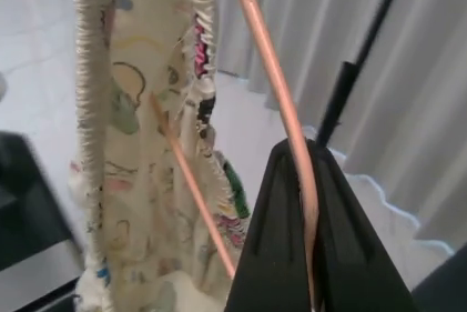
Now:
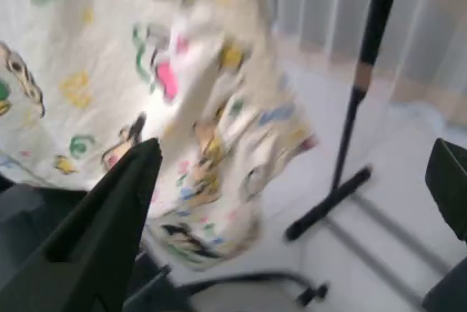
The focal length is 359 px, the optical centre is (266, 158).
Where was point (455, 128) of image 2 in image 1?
[395, 205]
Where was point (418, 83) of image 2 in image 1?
[367, 159]
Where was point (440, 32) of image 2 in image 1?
[391, 118]
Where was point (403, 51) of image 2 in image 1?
[356, 128]
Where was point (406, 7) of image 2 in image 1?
[364, 90]
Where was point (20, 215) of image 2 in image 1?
out of view
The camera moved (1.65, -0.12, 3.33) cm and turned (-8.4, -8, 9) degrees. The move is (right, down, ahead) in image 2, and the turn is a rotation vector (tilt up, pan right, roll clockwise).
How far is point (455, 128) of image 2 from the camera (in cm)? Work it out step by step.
Same point in image 1: (395, 205)
Lens distortion: small
Without the rotation = (395, 205) rotated by (8.4, 8, -9) degrees = (456, 127)
Shift in x = 456 - 455 = 1 px, too small to triangulate
Estimated depth ≈ 140.1 cm
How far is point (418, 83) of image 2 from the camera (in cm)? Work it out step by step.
Same point in image 1: (367, 159)
Lens distortion: small
Without the rotation = (367, 159) rotated by (8.4, 8, -9) degrees = (420, 84)
Shift in x = 420 - 418 = 2 px, too small to triangulate
Estimated depth ≈ 144.1 cm
